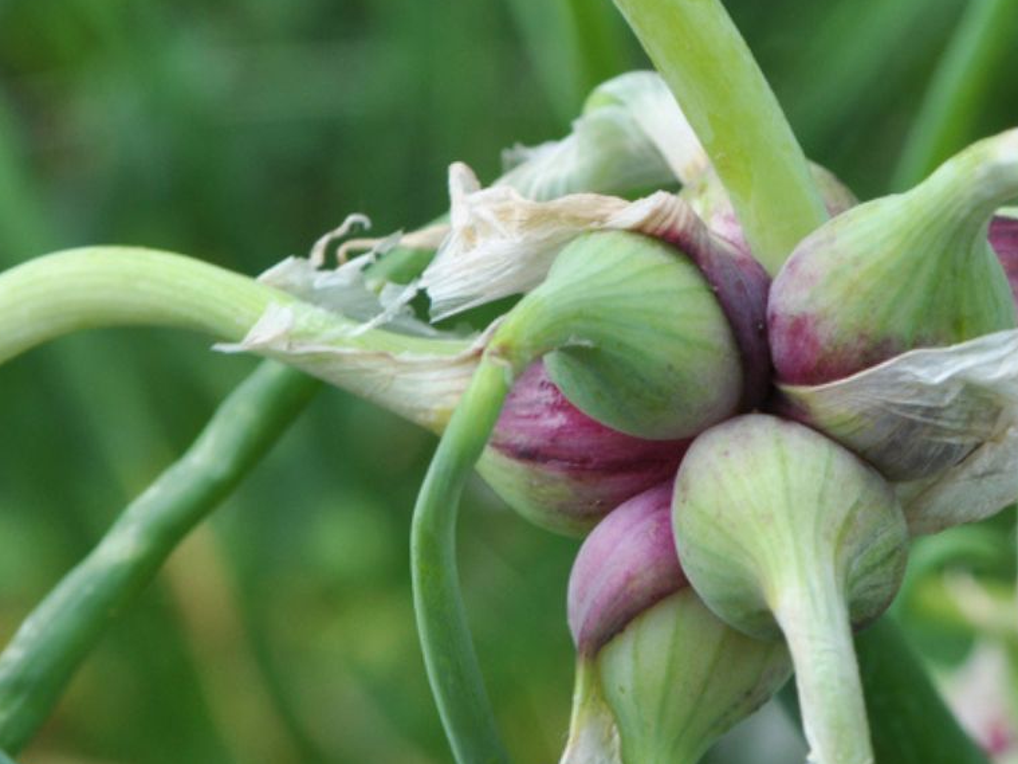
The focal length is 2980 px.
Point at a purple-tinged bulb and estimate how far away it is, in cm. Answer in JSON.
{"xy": [651, 673], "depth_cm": 17.9}
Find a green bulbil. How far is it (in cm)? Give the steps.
Pixel: (629, 337)
Endpoints: (535, 289), (741, 398)
Size in pixels = sqrt((741 - 535)^2 + (398 - 289)^2) = 233 px
True size ≈ 1.4 cm
Depth = focal length * true size / size in pixels = 2980 * 1.4 / 233 = 17.9 cm
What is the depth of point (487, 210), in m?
0.185
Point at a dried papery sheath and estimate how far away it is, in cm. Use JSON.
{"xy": [997, 368], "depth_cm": 17.7}
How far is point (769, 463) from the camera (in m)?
0.176
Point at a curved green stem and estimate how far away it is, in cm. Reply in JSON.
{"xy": [467, 666], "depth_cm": 17.7}
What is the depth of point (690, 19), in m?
0.183
